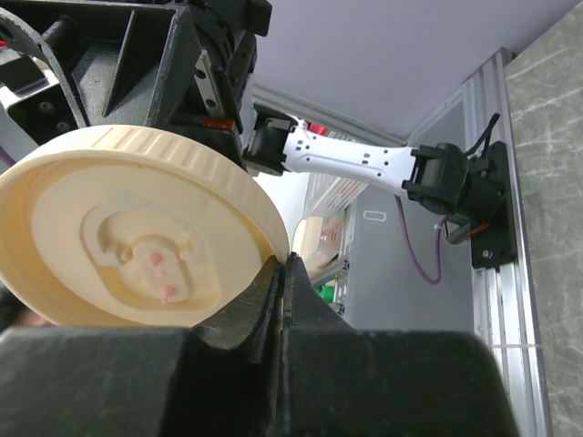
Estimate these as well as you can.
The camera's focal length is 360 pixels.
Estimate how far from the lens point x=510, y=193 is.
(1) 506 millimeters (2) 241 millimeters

1

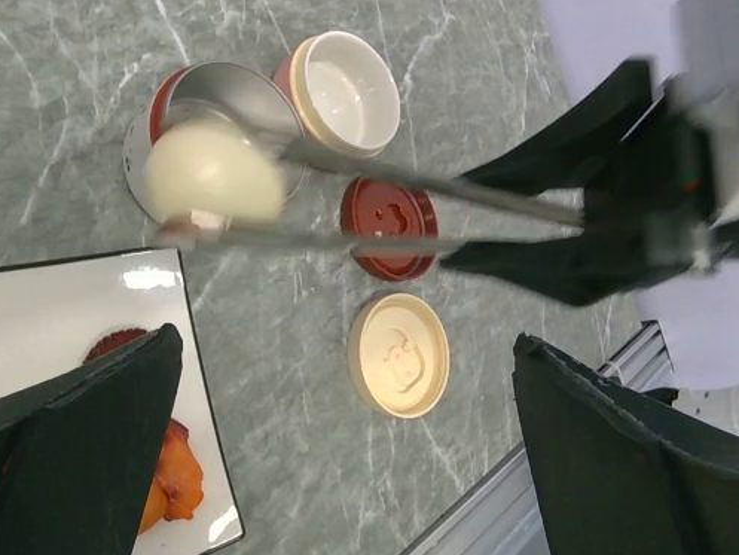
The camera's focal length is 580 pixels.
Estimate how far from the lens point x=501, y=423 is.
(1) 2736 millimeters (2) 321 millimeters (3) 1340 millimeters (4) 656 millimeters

4

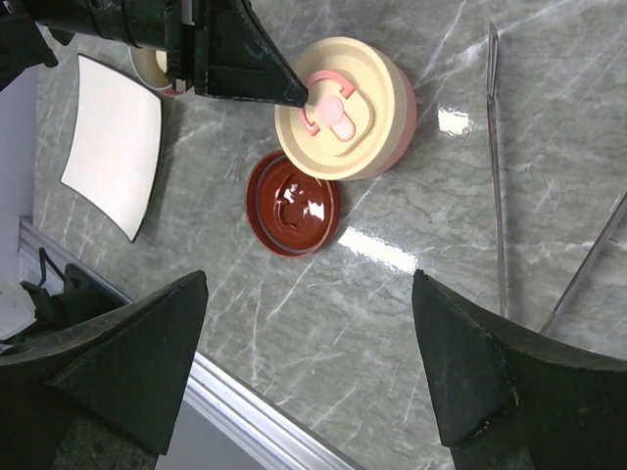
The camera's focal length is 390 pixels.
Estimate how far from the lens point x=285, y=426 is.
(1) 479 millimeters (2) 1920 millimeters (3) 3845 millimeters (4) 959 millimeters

1

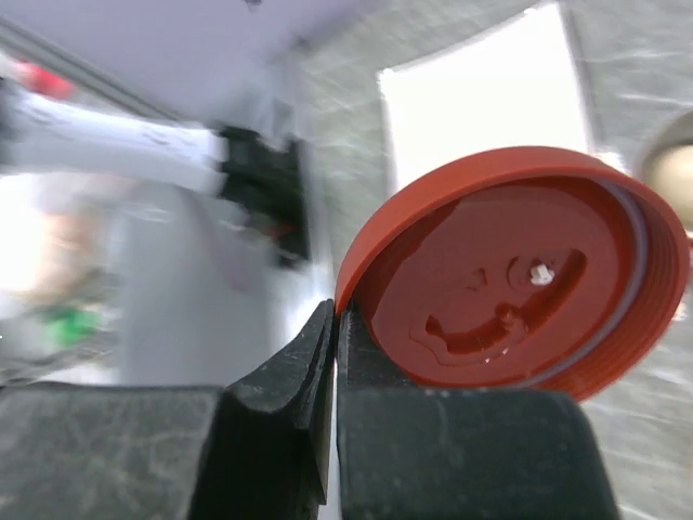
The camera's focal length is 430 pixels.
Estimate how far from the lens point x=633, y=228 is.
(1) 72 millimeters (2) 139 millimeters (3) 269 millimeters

2

